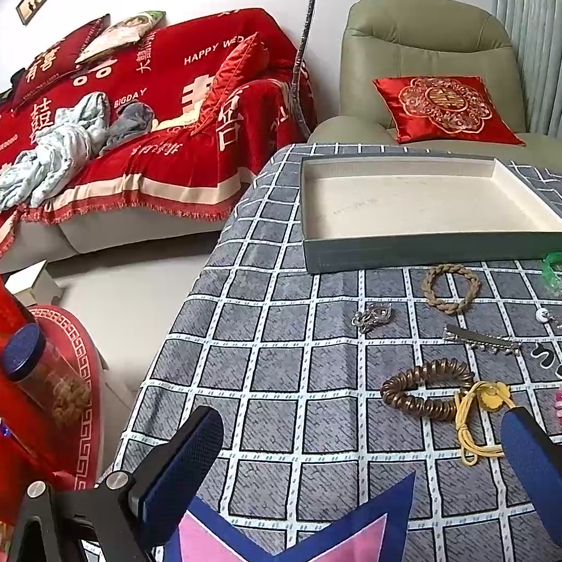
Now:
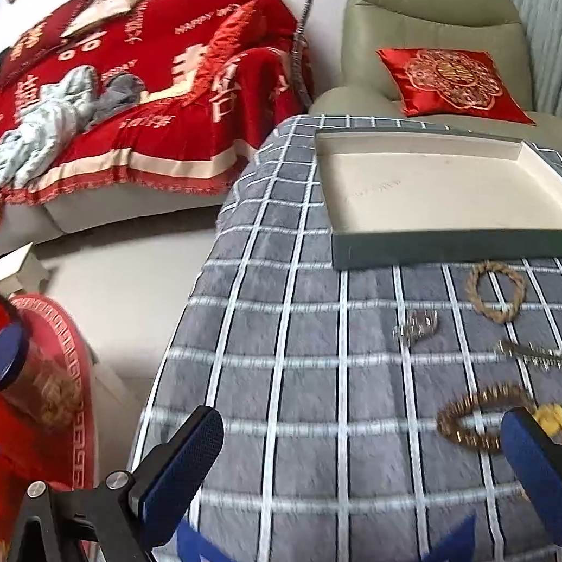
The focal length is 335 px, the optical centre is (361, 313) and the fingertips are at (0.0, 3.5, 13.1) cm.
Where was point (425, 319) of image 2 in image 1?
[381, 311]
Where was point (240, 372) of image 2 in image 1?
[224, 351]
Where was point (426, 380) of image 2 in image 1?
[378, 358]
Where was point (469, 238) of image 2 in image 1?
[427, 241]
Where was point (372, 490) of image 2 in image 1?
[323, 447]
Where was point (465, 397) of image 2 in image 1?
[408, 372]
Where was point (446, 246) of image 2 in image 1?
[406, 249]
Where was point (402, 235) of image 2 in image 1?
[366, 240]
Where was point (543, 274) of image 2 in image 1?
[501, 274]
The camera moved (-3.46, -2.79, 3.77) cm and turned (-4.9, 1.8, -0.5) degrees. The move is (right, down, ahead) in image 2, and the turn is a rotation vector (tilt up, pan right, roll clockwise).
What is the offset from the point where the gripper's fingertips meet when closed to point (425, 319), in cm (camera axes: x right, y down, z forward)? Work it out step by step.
In image 1: (381, 311)
Lens distortion: small
Corrected for the turn = (381, 311) rotated by (4.9, -1.8, 0.5) degrees = (371, 282)
Shift in x = 371 − 425 = -54 px
Pixels from centre = 371 − 361 = 10 px
Depth = (focal length × move right − pixels from centre × move ahead) / shift = (335 × (-3.46) − 10 × 3.77) / (-54) = (-1159.1 − 37.7) / (-54) = -1196.8 / (-54) = 22.2 cm
Right of the camera = (x − centre x) × depth / focal length = (425 − 361) × 22.2 / 335 = 4.2 cm
Down from the camera = (y − centre y) × depth / focal length = (319 − 313) × 22.2 / 335 = 0.4 cm
From the fingertips = (right, down, depth) − fingertips = (4.2, 0.4, 22.2) − (0.0, 3.5, 13.1) = (4.2, -3.1, 9.1) cm
Between the fingers? no
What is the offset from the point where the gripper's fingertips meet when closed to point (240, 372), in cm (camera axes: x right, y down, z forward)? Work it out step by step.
In image 1: (224, 351)
Lens distortion: small
Corrected for the turn = (224, 351) rotated by (4.9, -1.8, 0.5) degrees = (212, 321)
Shift in y = 321 − 372 = -51 px
Pixels from centre = 321 − 313 = 8 px
Depth = (focal length × move down − pixels from centre × move ahead) / shift = (335 × (-2.79) − 8 × 3.77) / (-51) = (-934.65 − 30.16) / (-51) = -964.81 / (-51) = 18.9 cm
Right of the camera ≈ -7.3 cm
Down from the camera ≈ 3.5 cm
From the fingertips = (right, down, depth) − fingertips = (-7.3, 3.5, 18.9) − (0.0, 3.5, 13.1) = (-7.3, 0.0, 5.8) cm
Between the fingers? no
